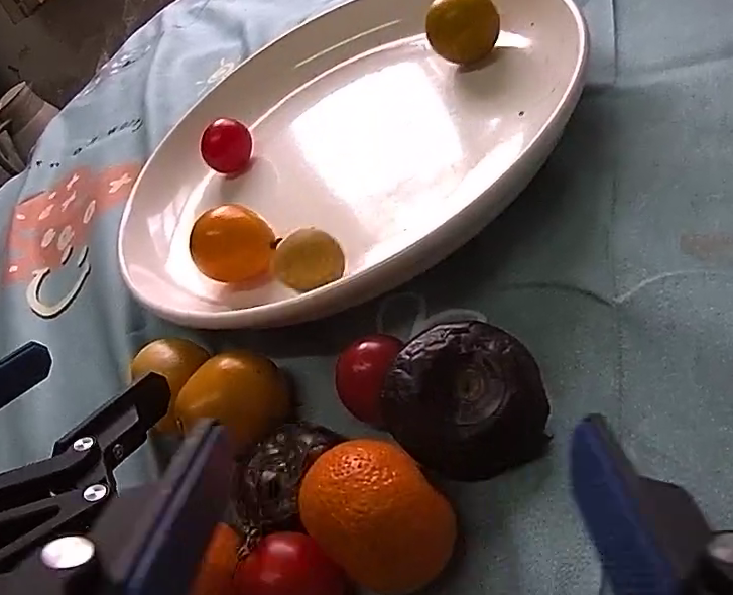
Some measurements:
Prompt: Which of the spot at (301, 55) and the spot at (271, 384) is at the greater distance from the camera?
Response: The spot at (301, 55).

Prompt: distance from camera to the spot at (217, 557) (centimetres)?
Response: 17.2 centimetres.

Prompt: What's the camera's distance to the spot at (229, 254) (centimetres)?
Response: 25.2 centimetres.

Prompt: What's the as-the-crow-flies distance from the spot at (471, 274) to the spot at (271, 384) (centimetres)?
Response: 8.1 centimetres.

Prompt: please estimate depth for the spot at (199, 481)
Measure in centimetres.
Response: 9.9 centimetres.

